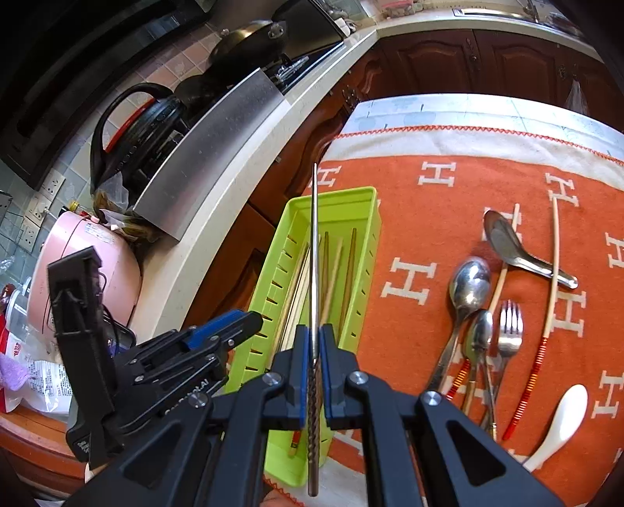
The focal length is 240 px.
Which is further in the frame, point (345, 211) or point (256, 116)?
point (256, 116)

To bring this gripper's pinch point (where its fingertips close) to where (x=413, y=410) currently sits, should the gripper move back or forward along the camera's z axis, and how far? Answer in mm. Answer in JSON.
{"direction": "back", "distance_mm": 64}

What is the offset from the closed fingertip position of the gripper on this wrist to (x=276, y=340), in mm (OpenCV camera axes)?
(-43, 46, 133)

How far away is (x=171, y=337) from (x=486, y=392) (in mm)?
269

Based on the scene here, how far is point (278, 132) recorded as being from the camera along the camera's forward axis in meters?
0.338

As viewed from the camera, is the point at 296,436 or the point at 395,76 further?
the point at 395,76

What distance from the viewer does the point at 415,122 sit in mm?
316

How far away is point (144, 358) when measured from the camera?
14.1 centimetres

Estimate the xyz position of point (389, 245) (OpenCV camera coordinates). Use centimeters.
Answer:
(8.3, -2.6, 24.9)

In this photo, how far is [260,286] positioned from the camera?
0.256m

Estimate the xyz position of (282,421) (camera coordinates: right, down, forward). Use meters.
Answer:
(-0.010, 0.049, 0.065)

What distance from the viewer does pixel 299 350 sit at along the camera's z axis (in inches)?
3.78

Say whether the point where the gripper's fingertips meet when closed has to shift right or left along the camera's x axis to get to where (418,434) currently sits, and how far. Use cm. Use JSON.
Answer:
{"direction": "right", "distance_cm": 3.4}

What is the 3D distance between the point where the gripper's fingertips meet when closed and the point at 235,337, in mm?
69

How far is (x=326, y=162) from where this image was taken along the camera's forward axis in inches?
14.64

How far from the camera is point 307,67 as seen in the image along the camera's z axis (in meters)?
0.465

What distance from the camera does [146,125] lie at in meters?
0.312

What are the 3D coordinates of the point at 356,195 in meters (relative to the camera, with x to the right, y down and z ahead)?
(0.048, -0.080, 0.249)

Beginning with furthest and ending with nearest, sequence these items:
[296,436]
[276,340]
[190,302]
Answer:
[190,302]
[276,340]
[296,436]

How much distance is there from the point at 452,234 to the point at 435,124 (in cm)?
21.4

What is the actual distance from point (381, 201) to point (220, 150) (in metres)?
0.260

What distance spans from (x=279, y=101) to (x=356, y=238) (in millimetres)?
338

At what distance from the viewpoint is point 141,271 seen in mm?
377

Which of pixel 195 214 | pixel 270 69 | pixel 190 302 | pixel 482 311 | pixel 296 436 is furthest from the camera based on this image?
pixel 270 69

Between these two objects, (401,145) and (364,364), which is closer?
(364,364)

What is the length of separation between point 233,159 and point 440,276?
344mm

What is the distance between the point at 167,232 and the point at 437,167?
37.9 cm
